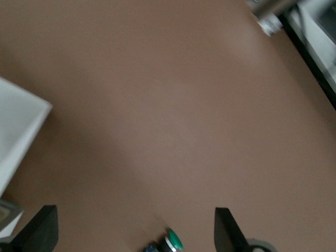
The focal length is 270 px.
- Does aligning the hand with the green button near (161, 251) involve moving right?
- yes
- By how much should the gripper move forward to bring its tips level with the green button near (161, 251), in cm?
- 28.6 cm
